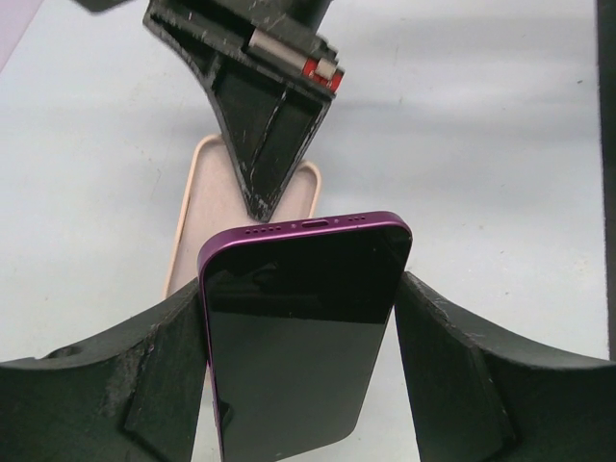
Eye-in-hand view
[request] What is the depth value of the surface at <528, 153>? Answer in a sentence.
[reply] I'd say 31.1 cm.
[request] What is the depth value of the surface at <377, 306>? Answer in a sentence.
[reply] I'd say 13.8 cm.
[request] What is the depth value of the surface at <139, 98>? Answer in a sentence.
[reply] I'd say 42.6 cm.
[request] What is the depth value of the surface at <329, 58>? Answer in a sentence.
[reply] I'd say 18.6 cm.
